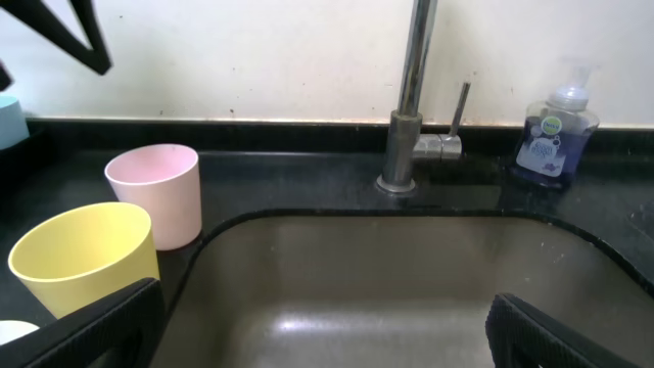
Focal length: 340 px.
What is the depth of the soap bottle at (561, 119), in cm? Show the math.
Real span ≈ 15.3 cm
Opposite edges: (532, 181), (586, 68)
Span in pixels = √((586 − 532)² + (181 − 68)²) = 125 px
Distance = focal length × real span ÷ span in pixels = 340 × 15.3 ÷ 125 = 41.6 cm
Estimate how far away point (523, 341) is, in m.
0.081
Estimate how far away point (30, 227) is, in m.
0.352
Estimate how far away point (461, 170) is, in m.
0.489
